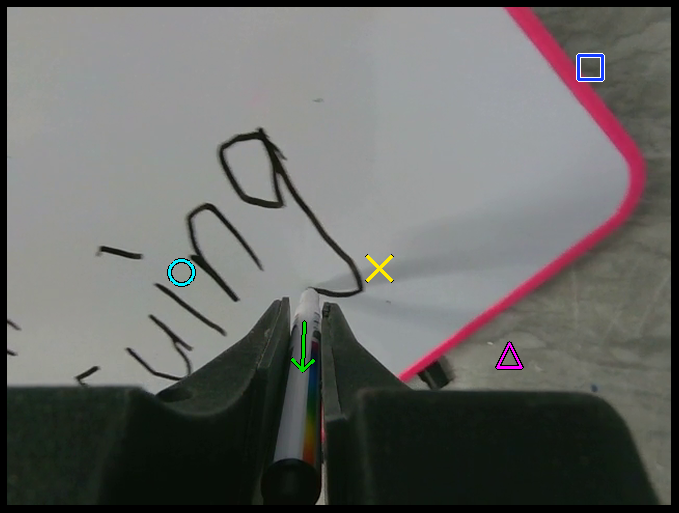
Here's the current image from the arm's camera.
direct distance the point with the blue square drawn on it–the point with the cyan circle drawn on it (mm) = 206
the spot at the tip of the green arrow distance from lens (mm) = 108
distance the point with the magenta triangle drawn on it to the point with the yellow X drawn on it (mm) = 84
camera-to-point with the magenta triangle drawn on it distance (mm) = 222
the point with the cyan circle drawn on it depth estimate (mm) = 200
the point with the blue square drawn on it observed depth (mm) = 204
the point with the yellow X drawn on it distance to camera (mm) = 194
